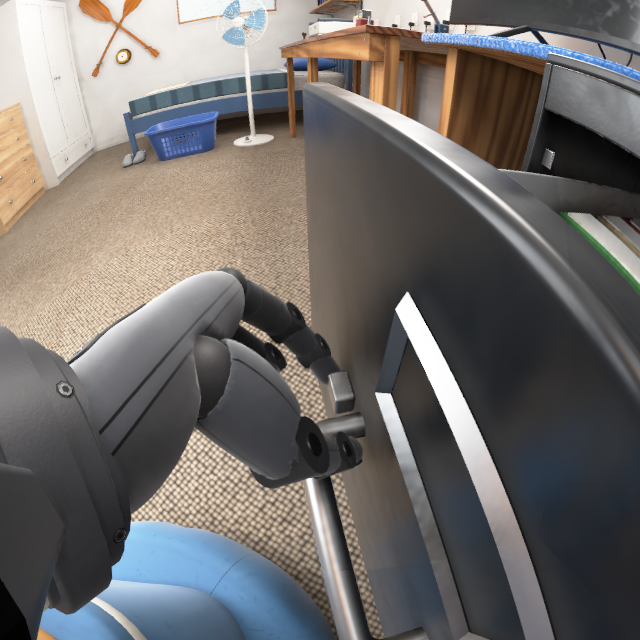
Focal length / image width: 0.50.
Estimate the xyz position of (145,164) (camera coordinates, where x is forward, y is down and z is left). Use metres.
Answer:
(2.080, -1.242, 1.394)

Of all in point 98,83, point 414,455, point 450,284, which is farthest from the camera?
point 98,83

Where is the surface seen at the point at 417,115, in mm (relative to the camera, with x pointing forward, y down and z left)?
(1484, -1149, -548)

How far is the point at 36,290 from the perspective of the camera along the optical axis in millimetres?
1069

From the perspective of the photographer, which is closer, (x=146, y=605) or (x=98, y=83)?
(x=146, y=605)

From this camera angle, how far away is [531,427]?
0.133 feet

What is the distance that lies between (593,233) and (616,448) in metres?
0.33

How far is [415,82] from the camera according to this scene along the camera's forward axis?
1303mm

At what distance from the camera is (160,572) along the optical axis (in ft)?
1.06

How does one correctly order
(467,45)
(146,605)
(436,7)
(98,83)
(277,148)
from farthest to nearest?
(98,83), (277,148), (436,7), (467,45), (146,605)

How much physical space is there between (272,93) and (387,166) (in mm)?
2848

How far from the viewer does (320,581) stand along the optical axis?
46.9 cm

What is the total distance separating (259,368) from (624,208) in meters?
0.51

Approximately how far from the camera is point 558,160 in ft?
0.80

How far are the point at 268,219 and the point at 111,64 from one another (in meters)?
3.23

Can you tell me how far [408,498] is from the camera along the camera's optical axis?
0.10 meters

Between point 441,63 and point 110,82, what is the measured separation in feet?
11.39

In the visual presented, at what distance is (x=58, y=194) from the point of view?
1935 millimetres

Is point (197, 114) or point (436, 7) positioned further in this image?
point (197, 114)

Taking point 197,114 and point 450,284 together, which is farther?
point 197,114

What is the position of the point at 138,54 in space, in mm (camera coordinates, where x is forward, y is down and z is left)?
(2187, -2854, 1951)

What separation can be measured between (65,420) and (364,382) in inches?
4.91

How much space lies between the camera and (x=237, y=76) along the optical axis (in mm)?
2120
